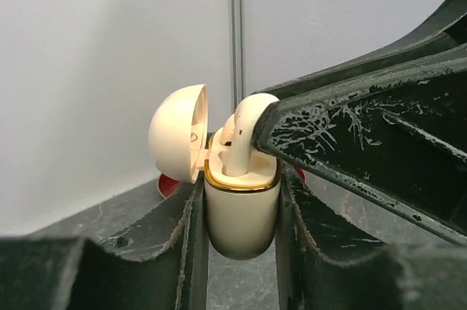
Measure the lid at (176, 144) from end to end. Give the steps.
Physical span ≈ 2.9 cm
Endpoints: (174, 178), (180, 89)
Apparent span = √((180 − 174)² + (178 − 89)²) = 89 px
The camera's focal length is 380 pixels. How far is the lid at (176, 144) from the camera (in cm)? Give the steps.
Distance = focal length × physical span / apparent span = 380 × 2.9 / 89 = 12.4 cm
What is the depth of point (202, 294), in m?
0.101
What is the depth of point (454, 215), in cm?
12.0
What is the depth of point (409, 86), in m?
0.107
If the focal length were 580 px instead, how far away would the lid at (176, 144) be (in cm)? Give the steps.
Distance = focal length × physical span / apparent span = 580 × 2.9 / 89 = 18.9 cm
